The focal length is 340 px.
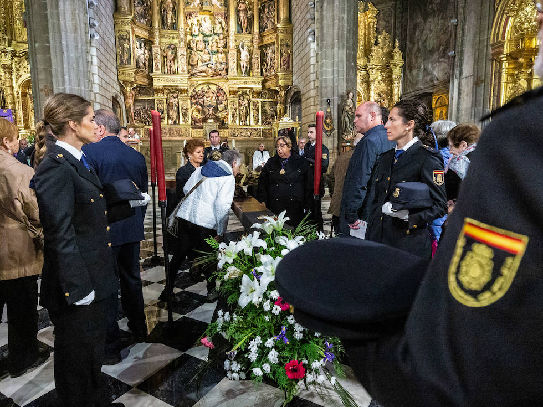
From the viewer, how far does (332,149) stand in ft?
38.0

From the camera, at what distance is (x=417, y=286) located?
540mm

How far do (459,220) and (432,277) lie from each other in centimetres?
9

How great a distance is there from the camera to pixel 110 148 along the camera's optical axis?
2745 mm

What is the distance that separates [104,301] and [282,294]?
164cm

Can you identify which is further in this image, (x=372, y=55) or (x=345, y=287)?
(x=372, y=55)

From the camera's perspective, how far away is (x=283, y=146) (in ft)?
15.0

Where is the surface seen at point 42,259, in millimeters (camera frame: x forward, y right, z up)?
(2425, -1633, -402)

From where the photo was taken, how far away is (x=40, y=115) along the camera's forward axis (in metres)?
7.43

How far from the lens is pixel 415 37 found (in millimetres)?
16220

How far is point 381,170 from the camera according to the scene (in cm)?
270

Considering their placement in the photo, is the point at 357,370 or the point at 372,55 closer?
the point at 357,370

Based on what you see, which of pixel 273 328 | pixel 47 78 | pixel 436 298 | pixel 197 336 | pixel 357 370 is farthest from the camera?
pixel 47 78

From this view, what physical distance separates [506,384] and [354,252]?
0.26 metres

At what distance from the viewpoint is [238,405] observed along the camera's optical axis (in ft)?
6.66

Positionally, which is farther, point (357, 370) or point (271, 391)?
point (271, 391)

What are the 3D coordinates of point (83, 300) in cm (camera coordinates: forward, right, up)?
(164, -91, -47)

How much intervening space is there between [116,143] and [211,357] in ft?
6.15

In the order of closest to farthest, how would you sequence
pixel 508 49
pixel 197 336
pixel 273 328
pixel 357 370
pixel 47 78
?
pixel 357 370 → pixel 273 328 → pixel 197 336 → pixel 47 78 → pixel 508 49

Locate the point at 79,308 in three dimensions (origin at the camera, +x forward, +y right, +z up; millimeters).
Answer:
(1711, -965, -528)

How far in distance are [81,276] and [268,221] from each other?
994 mm

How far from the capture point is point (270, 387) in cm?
220

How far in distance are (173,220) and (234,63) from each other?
14.6 m
